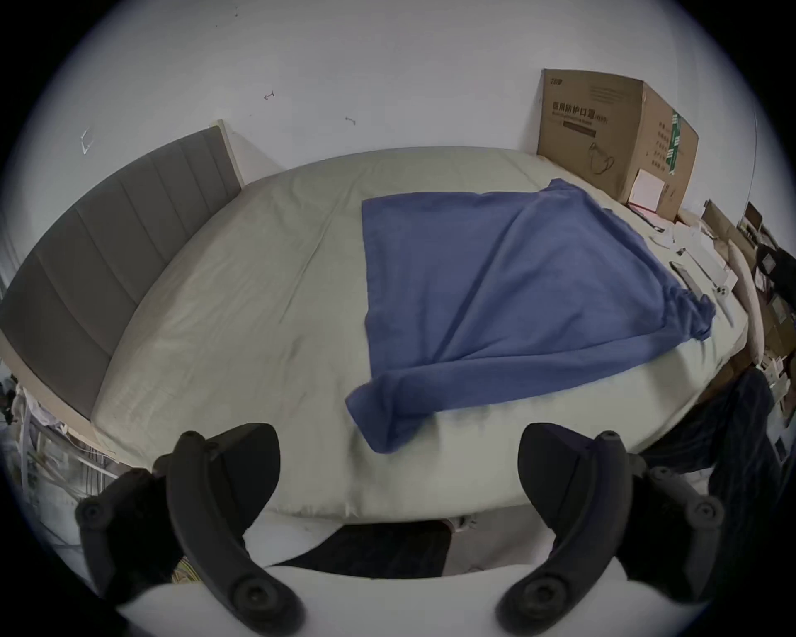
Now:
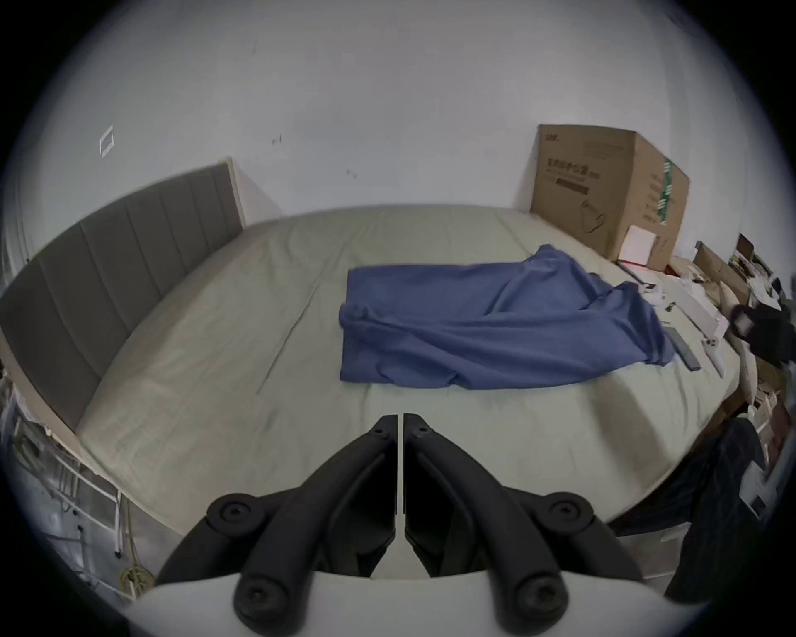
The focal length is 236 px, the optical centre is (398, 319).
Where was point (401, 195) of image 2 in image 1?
[403, 139]
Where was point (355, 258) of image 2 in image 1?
[365, 194]
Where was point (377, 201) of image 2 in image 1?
[379, 146]
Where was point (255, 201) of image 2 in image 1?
[251, 160]
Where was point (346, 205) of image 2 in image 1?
[347, 152]
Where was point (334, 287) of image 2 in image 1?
[348, 219]
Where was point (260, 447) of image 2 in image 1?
[287, 376]
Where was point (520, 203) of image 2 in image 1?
[527, 145]
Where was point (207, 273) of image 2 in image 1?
[212, 231]
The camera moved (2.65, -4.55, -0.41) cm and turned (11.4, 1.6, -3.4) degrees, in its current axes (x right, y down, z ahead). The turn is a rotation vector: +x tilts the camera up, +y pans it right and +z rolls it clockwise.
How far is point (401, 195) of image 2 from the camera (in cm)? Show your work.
In image 1: (403, 139)
Lens distortion: too large to triangulate
Depth ~ 101.7 cm
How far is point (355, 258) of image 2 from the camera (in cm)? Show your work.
In image 1: (365, 194)
Lens distortion: too large to triangulate
Depth ~ 53.9 cm
